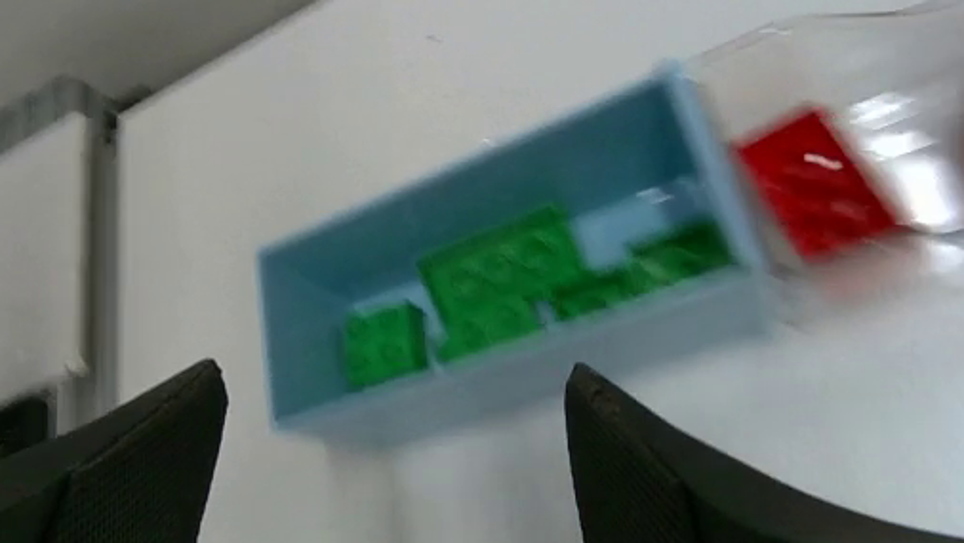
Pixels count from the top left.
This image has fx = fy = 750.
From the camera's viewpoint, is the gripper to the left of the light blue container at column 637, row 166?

yes

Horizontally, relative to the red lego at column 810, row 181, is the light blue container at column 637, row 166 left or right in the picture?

left

